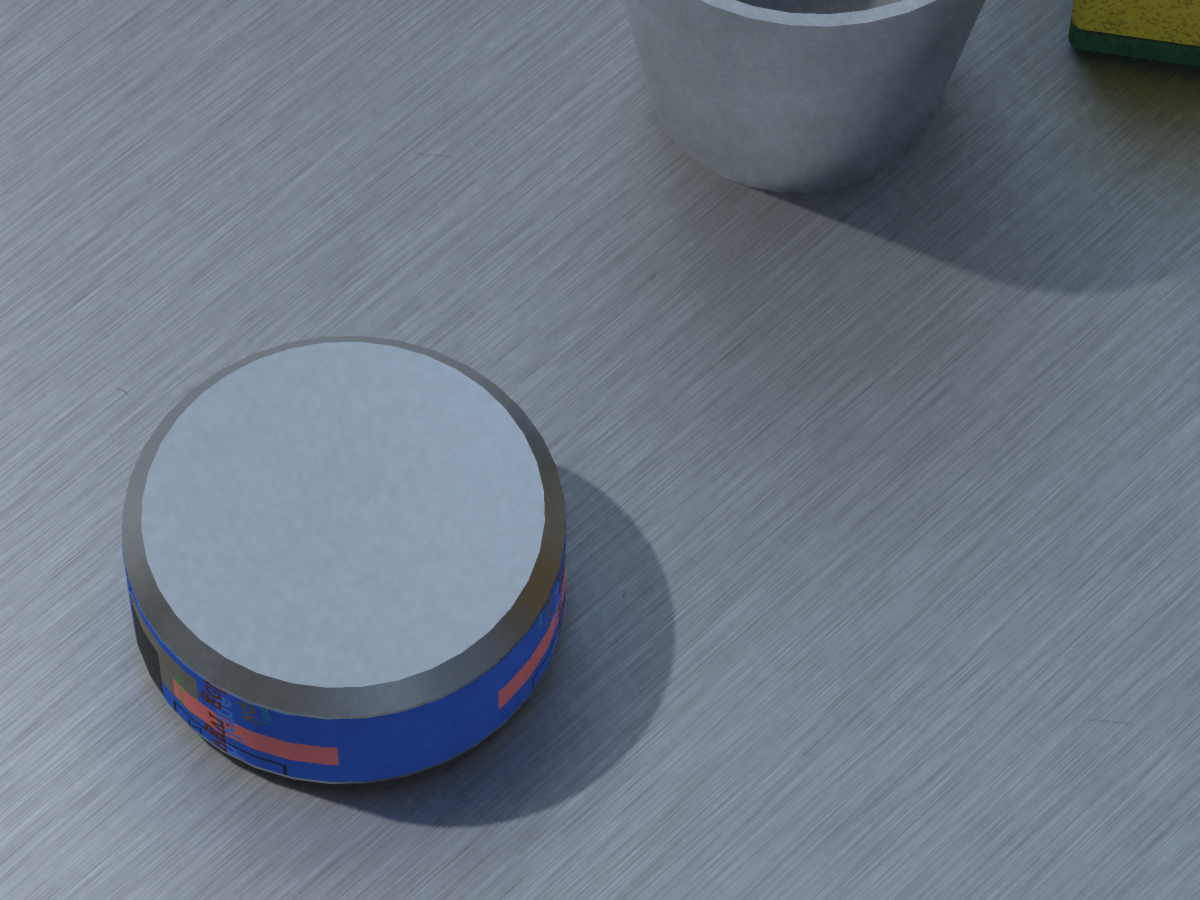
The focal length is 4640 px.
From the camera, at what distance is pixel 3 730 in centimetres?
89.7

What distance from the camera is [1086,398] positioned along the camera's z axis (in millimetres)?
940

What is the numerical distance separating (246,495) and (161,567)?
0.073 ft

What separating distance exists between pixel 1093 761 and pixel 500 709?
115 mm

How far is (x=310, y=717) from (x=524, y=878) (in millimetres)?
53

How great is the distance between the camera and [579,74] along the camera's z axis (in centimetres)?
98.2

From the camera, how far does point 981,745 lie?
898 millimetres

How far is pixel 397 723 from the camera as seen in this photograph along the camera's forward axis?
0.87 meters

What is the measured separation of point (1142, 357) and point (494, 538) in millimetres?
150

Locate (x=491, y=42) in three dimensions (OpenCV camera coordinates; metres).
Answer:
(-0.023, -0.087, 0.986)

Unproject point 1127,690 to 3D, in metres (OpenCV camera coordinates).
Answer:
(0.103, 0.047, 0.905)

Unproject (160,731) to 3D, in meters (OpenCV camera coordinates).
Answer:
(-0.085, 0.055, 0.898)

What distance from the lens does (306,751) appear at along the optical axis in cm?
87.7

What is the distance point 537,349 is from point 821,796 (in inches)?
4.57

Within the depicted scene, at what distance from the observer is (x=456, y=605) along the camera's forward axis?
0.87 meters

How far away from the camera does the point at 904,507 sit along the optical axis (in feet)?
3.04

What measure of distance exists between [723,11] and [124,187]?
143 millimetres

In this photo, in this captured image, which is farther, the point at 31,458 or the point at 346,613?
the point at 31,458

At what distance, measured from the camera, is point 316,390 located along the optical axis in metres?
0.90
